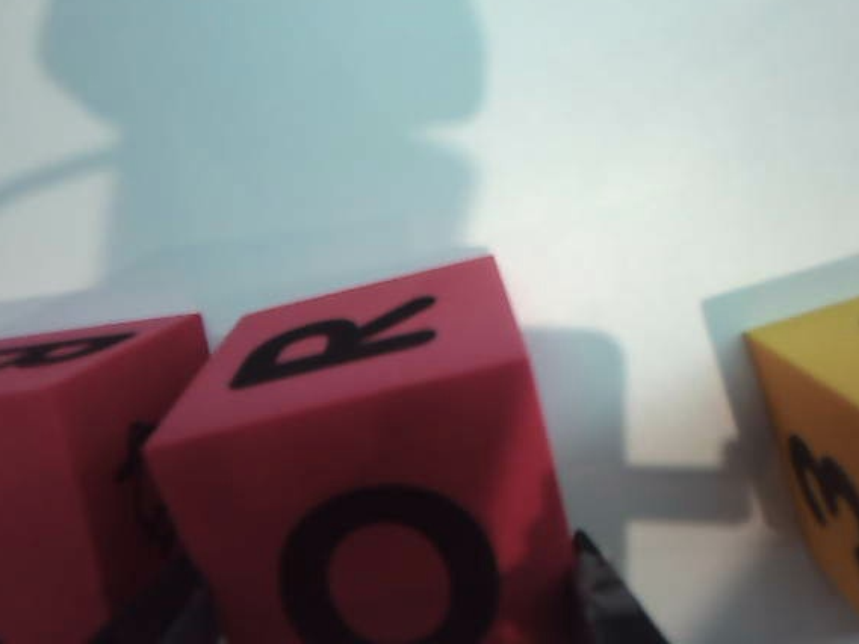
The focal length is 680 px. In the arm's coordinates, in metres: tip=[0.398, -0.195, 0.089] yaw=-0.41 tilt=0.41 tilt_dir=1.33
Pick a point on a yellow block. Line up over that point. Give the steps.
Yellow block: at (846, 371)
Where the gripper would land: (396, 557)
Offset right in the picture ~ 0.066 m
Offset up in the picture ~ 0.026 m
Picture right, in the arm's axes = (cos(yaw), sin(yaw)) = (cos(-0.41), sin(-0.41)) = (0.917, -0.399)
Picture up, in the arm's axes = (-sin(yaw), cos(yaw)) = (0.399, 0.917)
Move = offset right * picture right + offset up * picture up = 0.066 * (0.917, -0.399) + 0.026 * (0.399, 0.917) = (0.071, -0.002) m
Target = tip + move = (0.398, -0.195) + (0.071, -0.002) = (0.469, -0.197) m
Distance to move = sqrt(0.071**2 + (-0.002)**2) = 0.071 m
Lined up to begin with (within 0.02 m)? 0.071 >= 0.02, so no
